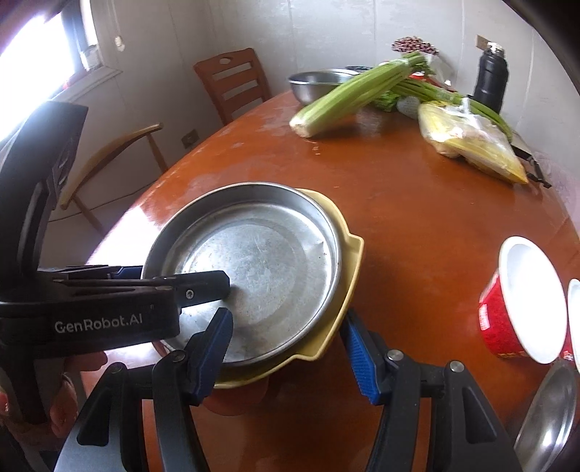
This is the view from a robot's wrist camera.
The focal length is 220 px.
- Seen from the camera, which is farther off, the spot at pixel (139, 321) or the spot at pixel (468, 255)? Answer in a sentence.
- Measured from the camera, the farther of the spot at pixel (139, 321) and the spot at pixel (468, 255) is the spot at pixel (468, 255).
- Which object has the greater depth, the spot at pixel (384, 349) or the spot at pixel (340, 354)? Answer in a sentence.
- Comparing the spot at pixel (340, 354) and the spot at pixel (384, 349), the more distant object is the spot at pixel (340, 354).
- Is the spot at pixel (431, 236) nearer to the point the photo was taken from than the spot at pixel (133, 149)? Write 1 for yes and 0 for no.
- 1
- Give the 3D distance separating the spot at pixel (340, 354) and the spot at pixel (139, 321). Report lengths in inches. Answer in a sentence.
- distance from the spot at pixel (340, 354) to the spot at pixel (139, 321) is roughly 4.9 inches
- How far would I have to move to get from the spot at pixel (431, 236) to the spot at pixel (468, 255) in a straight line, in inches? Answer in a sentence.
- The direct distance between the spot at pixel (431, 236) and the spot at pixel (468, 255) works out to 1.8 inches.
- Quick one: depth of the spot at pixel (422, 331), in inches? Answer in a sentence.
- The spot at pixel (422, 331) lies at roughly 5.4 inches from the camera.
